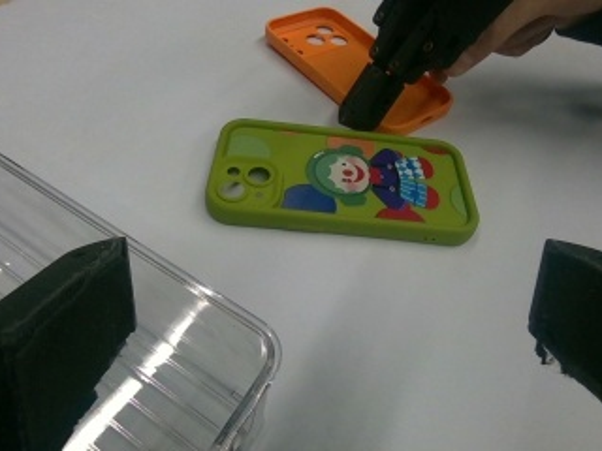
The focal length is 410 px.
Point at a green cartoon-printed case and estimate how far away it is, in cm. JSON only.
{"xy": [301, 177], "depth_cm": 23.3}
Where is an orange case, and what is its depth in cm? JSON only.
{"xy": [316, 36], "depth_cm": 34.7}
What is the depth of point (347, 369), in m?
0.178
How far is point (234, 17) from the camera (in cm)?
36.2
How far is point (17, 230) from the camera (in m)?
0.207
